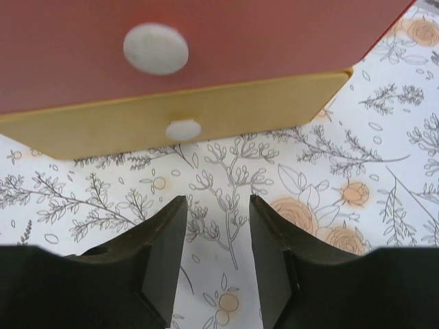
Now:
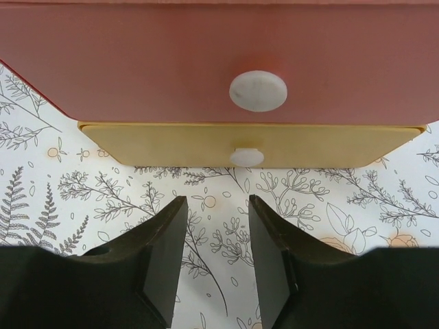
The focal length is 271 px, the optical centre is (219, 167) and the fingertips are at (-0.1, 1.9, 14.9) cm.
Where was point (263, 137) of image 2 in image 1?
[195, 105]
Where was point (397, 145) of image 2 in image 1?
[332, 94]
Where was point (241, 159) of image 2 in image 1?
[177, 132]
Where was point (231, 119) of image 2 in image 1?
[150, 89]
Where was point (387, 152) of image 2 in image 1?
[325, 103]
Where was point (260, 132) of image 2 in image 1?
[190, 100]
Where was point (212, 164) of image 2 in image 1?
[156, 144]
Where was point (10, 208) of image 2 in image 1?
out of view
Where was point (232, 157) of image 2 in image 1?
[168, 132]
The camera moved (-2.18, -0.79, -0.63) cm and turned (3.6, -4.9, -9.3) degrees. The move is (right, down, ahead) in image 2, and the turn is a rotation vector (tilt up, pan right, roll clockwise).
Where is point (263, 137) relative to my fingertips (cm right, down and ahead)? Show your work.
Match in image 1: (195, 105)
Lens distortion: small
Without the rotation = (195, 105) rotated by (-3.6, 4.9, 9.3) degrees = (227, 122)
Shift in x = 227 - 263 = -36 px
Pixels from centre = 227 - 219 = 8 px
Depth = (focal length · move right - pixels from centre · move ahead) / shift = (271 · (-2.18) - 8 · (-0.63)) / (-36) = (-590.78 - (-5.04)) / (-36) = -585.74 / (-36) = 16.3 cm
Right of the camera = (x - centre x) · depth / focal length = (263 - 219) · 16.3 / 271 = 2.6 cm
Down from the camera = (y - centre y) · depth / focal length = (137 - 167) · 16.3 / 271 = -1.8 cm
Offset = (right, down, depth) - fingertips = (2.6, -1.8, 16.3) - (-0.1, 1.9, 14.9) = (2.7, -3.7, 1.4) cm
Is that point where the fingertips would close? no
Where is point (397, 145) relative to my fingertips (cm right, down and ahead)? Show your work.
Match in image 1: (332, 94)
Lens distortion: small
Without the rotation = (332, 94) rotated by (-3.6, 4.9, 9.3) degrees = (368, 131)
Shift in x = 368 - 397 = -29 px
Pixels from centre = 368 - 219 = 149 px
Depth = (focal length · move right - pixels from centre · move ahead) / shift = (271 · (-2.18) - 149 · (-0.63)) / (-29) = (-590.78 - (-93.87)) / (-29) = -496.91 / (-29) = 17.1 cm
Right of the camera ≈ 11.4 cm
Down from the camera ≈ -1.4 cm
Offset = (right, down, depth) - fingertips = (11.4, -1.4, 17.1) - (-0.1, 1.9, 14.9) = (11.5, -3.3, 2.2) cm
Is that point where the fingertips would close? no
